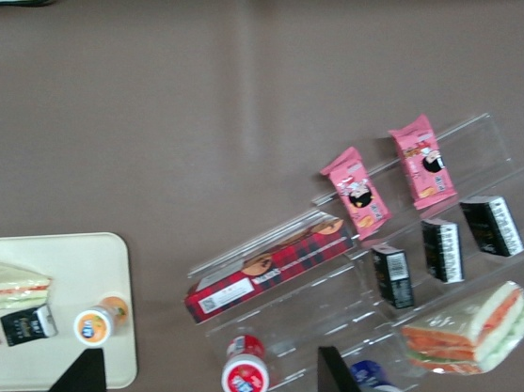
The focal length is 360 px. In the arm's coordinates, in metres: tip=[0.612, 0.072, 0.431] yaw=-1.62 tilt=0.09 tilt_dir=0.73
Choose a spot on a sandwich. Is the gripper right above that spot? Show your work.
Sandwich: at (470, 336)
Where the gripper would land: (249, 241)
Error right in the image ≈ 0.215 m
Error up in the image ≈ -0.067 m
Image right, in the arm's axes = (cos(yaw), sin(yaw)) = (cos(-1.62), sin(-1.62)) = (-0.049, -0.999)
Image up, in the arm's axes = (-sin(yaw), cos(yaw)) = (0.999, -0.049)
Move = error right * image right + error up * image up = 0.215 * (-0.049, -0.999) + (-0.067) * (0.999, -0.049) = (-0.077, -0.212) m
Target = tip + move = (0.612, 0.072) + (-0.077, -0.212) = (0.535, -0.140) m
Distance to move = sqrt((-0.077)^2 + (-0.212)^2) = 0.226 m
Lined up (within 0.02 m)? 0.226 >= 0.02, so no
